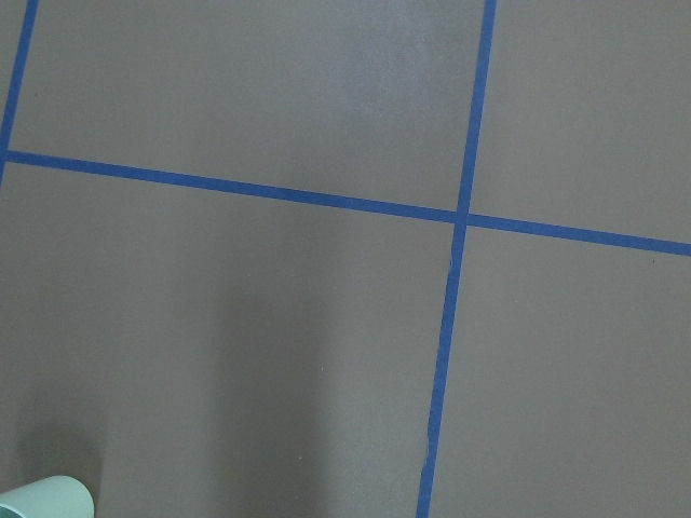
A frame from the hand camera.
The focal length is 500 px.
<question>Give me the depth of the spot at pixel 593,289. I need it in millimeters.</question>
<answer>415 millimeters</answer>
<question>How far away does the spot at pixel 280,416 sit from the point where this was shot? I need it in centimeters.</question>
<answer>41.5 centimeters</answer>
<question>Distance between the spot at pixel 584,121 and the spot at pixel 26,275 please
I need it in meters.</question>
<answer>0.495 meters</answer>
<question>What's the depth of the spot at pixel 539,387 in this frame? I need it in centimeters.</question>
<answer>41.1 centimeters</answer>
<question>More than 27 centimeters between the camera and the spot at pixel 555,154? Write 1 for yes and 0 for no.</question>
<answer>1</answer>
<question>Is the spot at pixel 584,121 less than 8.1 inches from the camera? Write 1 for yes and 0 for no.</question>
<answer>0</answer>
